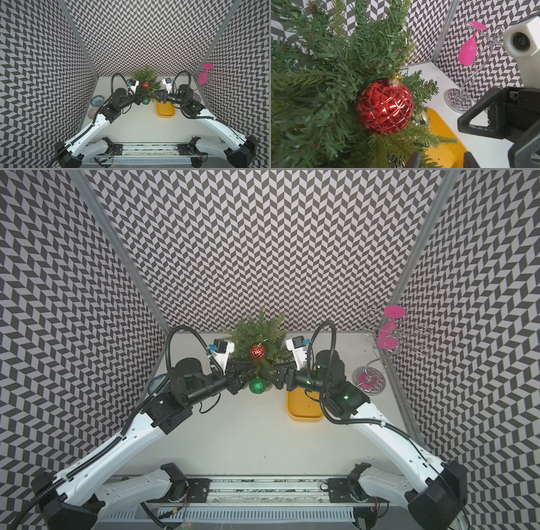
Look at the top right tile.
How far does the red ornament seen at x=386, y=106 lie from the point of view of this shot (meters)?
0.127 meters
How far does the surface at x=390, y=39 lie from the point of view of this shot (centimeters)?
14.2 centimeters
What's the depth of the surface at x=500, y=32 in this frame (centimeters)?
52.9 centimeters
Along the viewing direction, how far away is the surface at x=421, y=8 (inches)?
24.2 inches
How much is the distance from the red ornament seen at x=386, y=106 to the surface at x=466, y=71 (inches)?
27.6 inches
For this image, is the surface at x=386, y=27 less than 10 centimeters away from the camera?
no
